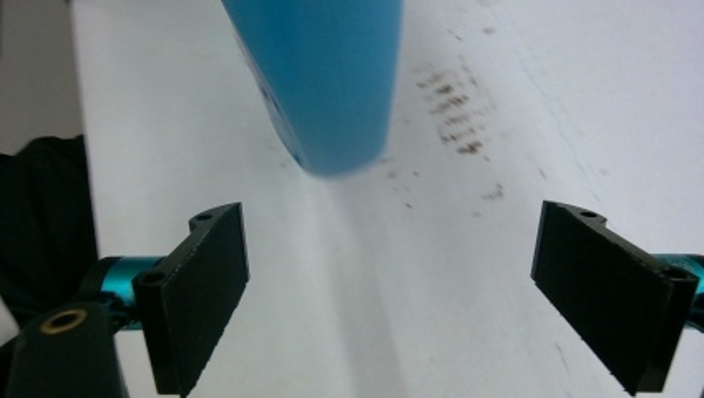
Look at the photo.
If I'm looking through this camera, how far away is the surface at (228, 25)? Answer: 26.3 cm
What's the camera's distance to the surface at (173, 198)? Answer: 22.6 cm
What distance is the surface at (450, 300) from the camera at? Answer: 20.7 cm
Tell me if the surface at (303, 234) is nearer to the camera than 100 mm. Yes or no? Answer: No
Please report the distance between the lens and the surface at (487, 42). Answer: 25.4 cm
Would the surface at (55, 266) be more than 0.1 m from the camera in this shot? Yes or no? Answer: Yes
